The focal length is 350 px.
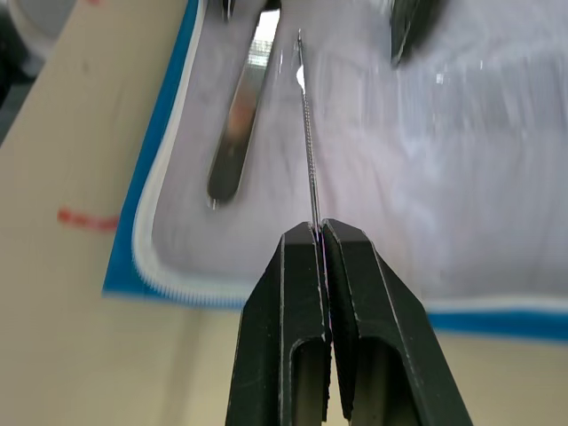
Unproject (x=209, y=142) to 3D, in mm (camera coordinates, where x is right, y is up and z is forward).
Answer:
(-26, 24, 124)

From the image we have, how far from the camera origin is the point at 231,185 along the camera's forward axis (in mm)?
118

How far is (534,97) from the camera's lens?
0.140 metres

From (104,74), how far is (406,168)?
11.9 cm

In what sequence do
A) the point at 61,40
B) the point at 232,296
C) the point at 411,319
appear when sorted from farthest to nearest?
the point at 61,40 > the point at 232,296 > the point at 411,319

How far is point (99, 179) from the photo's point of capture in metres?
0.118

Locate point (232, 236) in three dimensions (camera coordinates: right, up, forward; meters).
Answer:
(-0.016, -0.009, 0.112)

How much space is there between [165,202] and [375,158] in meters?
0.076

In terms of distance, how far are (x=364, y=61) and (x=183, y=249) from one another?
3.96 inches

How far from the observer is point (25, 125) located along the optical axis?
122 mm

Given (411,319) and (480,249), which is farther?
(480,249)

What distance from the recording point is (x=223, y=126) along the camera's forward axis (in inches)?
4.94

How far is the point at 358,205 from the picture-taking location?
0.120 meters

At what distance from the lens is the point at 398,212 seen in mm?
121

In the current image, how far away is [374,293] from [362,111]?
3.39 inches

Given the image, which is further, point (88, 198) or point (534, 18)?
point (534, 18)

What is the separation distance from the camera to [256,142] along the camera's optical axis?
12.3 cm

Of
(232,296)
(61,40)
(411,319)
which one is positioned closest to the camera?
(411,319)

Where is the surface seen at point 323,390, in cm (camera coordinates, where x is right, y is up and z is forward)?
(0.7, -3.2, 6.0)

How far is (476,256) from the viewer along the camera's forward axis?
119 millimetres

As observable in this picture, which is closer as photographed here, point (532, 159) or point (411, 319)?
point (411, 319)

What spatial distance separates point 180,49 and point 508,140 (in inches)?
5.31

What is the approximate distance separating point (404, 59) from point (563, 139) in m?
0.070
